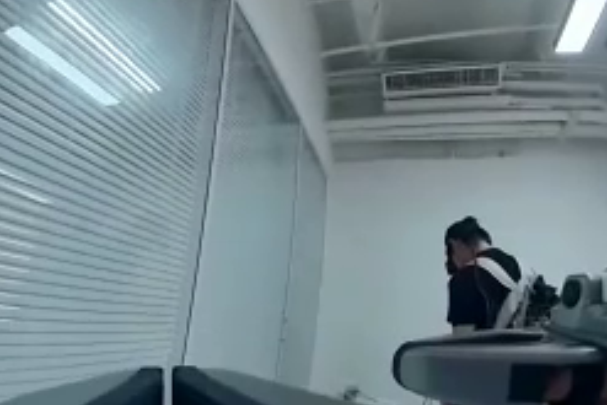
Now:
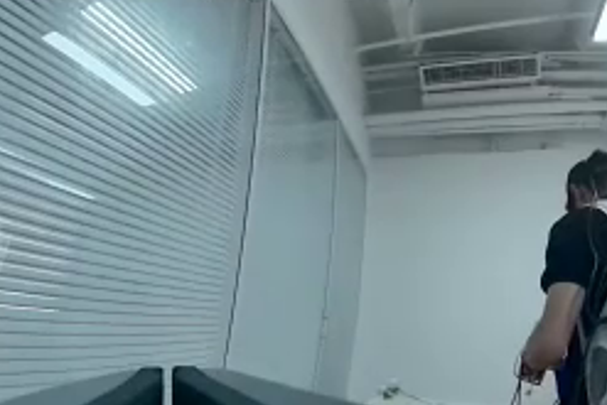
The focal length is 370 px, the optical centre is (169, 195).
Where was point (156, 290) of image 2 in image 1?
[114, 296]
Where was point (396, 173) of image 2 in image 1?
[356, 177]
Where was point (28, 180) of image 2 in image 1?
out of view
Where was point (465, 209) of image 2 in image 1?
[424, 213]
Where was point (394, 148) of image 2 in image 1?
[354, 153]
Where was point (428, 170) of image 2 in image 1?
[388, 174]
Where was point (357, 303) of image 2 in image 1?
[318, 304]
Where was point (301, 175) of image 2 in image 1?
[263, 178]
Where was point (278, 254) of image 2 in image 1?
[240, 257]
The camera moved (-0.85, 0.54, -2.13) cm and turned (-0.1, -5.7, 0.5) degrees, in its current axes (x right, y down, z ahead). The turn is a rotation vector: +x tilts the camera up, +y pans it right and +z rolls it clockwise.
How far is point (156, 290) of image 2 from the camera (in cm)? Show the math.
In image 1: (114, 296)
Lens distortion: small
With the camera's turn undone = (114, 296) rotated by (0.1, 5.7, -0.5) degrees = (152, 295)
Disparity in y = 295 - 290 = 5 px, too small to triangulate
Depth by eye ~ 82.8 cm
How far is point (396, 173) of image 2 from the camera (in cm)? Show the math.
In image 1: (356, 177)
Lens distortion: too large to triangulate
Depth by eye ~ 295.3 cm
